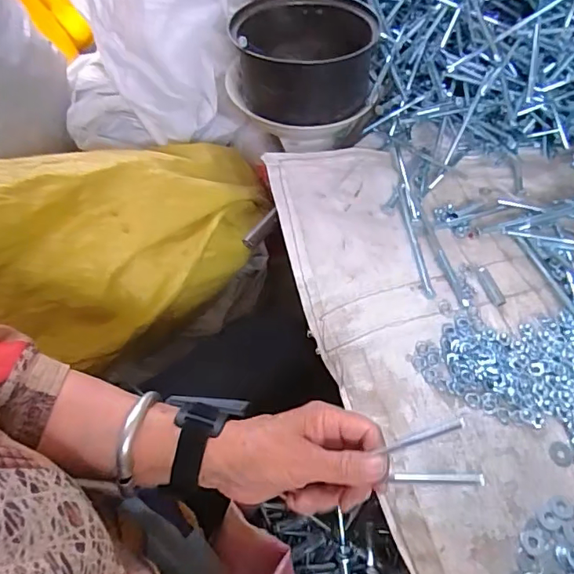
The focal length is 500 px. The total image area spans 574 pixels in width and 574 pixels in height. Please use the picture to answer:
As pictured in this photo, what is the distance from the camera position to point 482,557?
37.6 centimetres

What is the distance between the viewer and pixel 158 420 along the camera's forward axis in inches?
14.27

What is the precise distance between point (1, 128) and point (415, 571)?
58.4cm

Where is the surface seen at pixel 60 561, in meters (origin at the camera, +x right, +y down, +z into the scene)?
(-0.112, 0.136, 0.261)

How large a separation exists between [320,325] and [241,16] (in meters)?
0.367

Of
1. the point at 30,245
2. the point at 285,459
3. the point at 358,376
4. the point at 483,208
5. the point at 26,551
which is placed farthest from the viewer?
the point at 483,208

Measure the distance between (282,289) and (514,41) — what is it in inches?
17.32

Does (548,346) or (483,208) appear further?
(483,208)

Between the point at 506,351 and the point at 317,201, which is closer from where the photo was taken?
the point at 506,351

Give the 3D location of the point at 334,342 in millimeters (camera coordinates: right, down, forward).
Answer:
(47, 52, 476)

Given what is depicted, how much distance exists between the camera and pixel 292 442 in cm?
35.8

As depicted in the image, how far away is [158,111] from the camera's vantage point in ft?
2.032

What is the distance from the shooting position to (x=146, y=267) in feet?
1.848

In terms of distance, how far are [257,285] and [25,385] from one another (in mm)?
425

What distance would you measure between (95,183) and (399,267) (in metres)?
0.324

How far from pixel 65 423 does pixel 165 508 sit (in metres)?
0.131

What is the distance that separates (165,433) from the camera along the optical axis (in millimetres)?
361

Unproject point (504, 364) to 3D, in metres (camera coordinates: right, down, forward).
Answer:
(0.204, 0.071, 0.455)

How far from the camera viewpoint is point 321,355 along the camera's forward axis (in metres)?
0.480

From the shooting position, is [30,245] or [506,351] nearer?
[506,351]

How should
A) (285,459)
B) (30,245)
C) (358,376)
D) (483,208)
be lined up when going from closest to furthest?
1. (285,459)
2. (358,376)
3. (30,245)
4. (483,208)

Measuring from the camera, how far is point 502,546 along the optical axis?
37.9cm

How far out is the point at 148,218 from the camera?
21.59 inches
